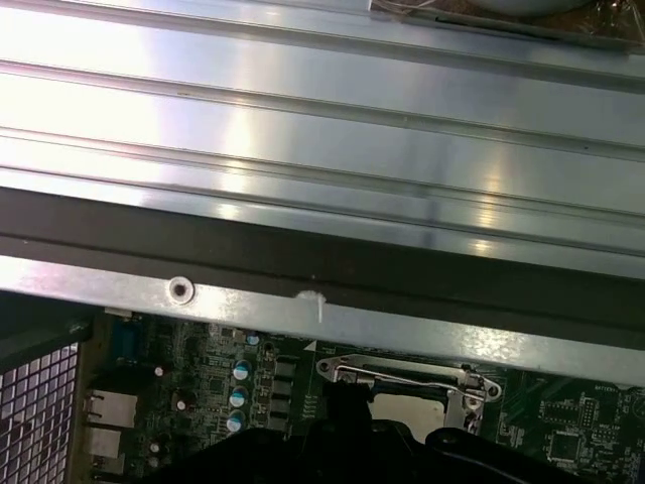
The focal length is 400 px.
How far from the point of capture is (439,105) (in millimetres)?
238

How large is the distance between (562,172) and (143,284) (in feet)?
0.813

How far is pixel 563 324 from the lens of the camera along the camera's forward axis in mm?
71

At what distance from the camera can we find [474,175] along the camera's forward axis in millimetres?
239

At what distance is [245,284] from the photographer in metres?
0.071

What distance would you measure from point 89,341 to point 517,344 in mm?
196

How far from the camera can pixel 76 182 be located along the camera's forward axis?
23.2cm

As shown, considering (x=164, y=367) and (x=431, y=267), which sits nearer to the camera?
(x=431, y=267)

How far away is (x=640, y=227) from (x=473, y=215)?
100mm

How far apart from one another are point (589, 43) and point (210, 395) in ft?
0.996

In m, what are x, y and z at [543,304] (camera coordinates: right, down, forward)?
(0.039, 0.010, 0.070)

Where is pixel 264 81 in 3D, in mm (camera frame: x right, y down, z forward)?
(-34, -98, 235)

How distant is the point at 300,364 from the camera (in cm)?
22.6

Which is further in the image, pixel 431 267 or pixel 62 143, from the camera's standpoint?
pixel 62 143

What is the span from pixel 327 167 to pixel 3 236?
184mm

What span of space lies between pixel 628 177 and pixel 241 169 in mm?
233

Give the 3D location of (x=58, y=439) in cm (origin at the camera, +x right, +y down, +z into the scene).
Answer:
(-12.3, 8.9, 18.4)

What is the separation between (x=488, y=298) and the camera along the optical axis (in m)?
0.071

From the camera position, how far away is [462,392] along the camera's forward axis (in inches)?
8.62

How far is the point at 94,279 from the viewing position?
2.83 inches

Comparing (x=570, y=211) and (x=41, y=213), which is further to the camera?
(x=570, y=211)
